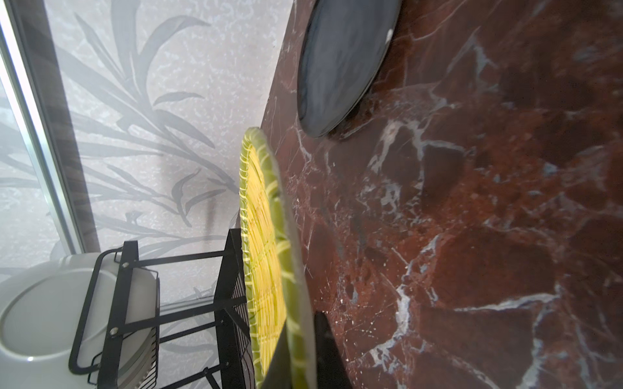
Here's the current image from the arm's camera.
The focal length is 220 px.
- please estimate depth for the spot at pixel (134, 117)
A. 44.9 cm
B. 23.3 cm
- A
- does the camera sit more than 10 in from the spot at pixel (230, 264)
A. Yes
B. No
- A
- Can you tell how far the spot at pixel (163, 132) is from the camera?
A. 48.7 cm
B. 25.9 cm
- A
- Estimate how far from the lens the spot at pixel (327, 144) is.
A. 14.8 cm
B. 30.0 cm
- B
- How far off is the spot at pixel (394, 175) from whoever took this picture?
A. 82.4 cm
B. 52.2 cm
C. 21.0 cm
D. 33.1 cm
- C
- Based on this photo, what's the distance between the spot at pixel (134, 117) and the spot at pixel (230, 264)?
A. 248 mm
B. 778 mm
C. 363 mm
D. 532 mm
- C
